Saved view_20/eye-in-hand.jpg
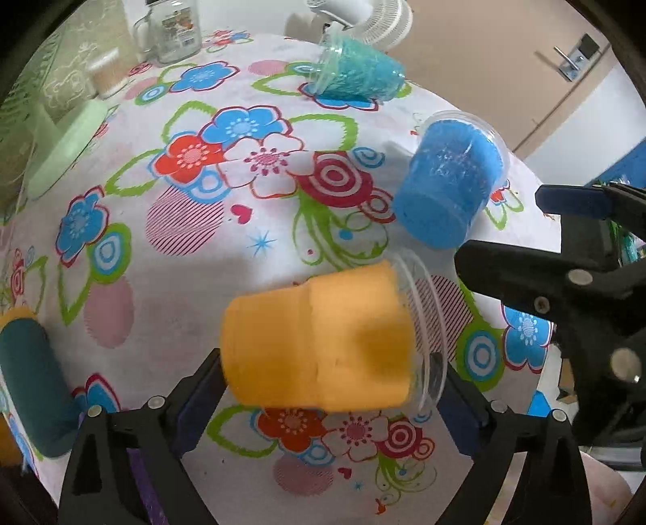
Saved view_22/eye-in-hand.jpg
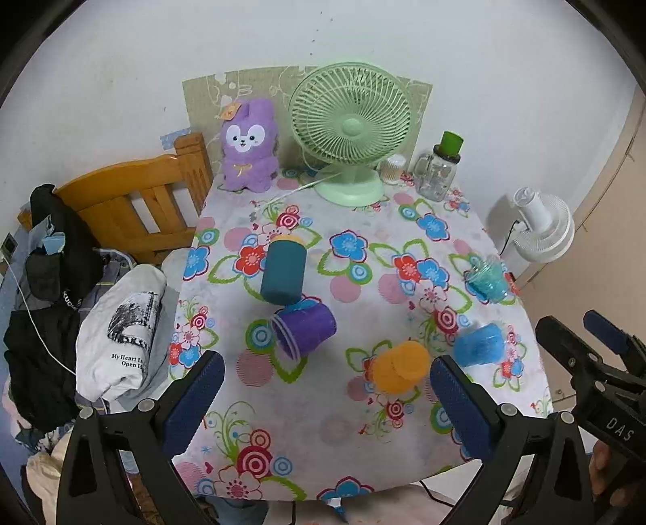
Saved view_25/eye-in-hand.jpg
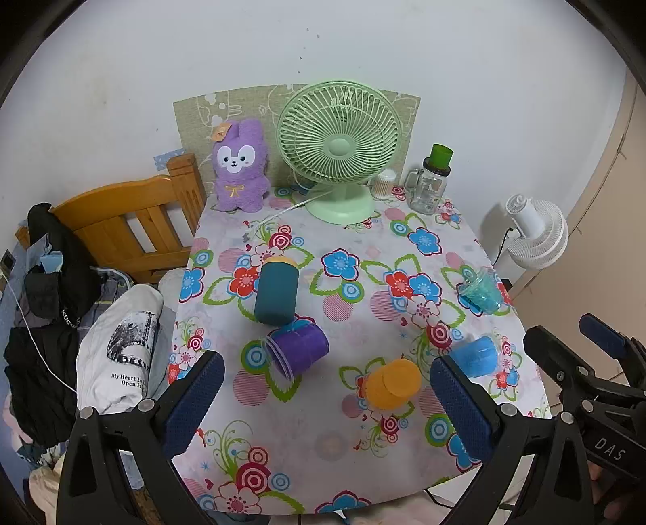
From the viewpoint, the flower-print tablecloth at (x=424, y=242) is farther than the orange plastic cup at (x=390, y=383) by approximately twenty-seven centimetres.
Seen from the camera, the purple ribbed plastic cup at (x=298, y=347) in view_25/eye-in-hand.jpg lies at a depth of thirty-three centimetres.
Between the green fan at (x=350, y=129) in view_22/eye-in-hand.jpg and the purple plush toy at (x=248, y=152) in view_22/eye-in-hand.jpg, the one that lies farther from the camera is the purple plush toy.
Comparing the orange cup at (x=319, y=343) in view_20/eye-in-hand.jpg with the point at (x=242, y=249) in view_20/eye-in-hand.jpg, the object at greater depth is the point at (x=242, y=249) in view_20/eye-in-hand.jpg.
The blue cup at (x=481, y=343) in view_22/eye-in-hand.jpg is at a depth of thirty-three centimetres.
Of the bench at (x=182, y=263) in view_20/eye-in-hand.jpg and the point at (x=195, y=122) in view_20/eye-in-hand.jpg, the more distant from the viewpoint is the point at (x=195, y=122) in view_20/eye-in-hand.jpg.
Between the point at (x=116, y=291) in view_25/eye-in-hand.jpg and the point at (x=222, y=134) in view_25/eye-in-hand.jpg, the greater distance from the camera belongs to the point at (x=116, y=291) in view_25/eye-in-hand.jpg.
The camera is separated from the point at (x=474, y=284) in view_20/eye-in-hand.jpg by eight centimetres.
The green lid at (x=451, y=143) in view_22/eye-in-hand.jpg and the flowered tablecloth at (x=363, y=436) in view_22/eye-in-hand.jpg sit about sixty-one centimetres from each other.
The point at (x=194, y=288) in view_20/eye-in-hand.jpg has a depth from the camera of fourteen centimetres.
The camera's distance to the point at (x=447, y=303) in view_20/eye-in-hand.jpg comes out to sixteen centimetres.
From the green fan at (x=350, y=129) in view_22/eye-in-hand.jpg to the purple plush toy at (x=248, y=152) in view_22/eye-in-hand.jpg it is twenty-five centimetres.
